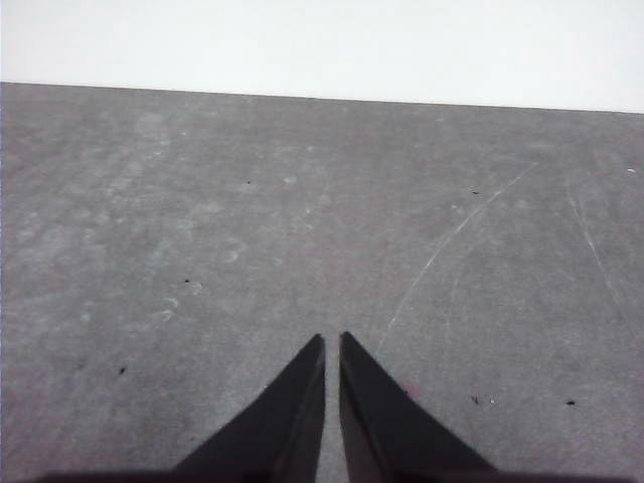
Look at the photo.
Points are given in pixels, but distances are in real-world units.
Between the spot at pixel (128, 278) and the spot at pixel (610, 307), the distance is 339 mm.
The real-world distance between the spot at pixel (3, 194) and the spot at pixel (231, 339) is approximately 287 mm.
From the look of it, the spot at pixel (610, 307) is 319 mm from the camera.
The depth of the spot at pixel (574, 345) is 288 mm.
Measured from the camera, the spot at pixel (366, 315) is 302 mm away.
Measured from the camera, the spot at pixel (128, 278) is 323 mm away.
